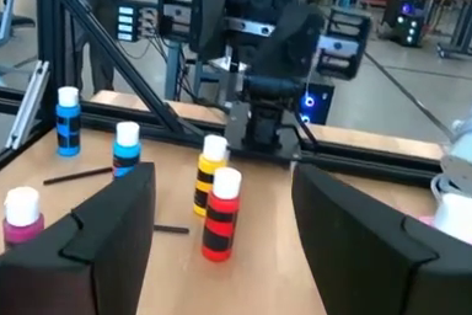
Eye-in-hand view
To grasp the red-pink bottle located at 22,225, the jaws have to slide left.
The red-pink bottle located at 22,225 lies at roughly 33.1 cm from the camera.
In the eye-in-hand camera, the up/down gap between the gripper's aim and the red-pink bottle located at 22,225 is 14.9 cm down.
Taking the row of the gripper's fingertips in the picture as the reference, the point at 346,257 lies below it.
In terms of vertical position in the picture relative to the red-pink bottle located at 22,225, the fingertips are further up.
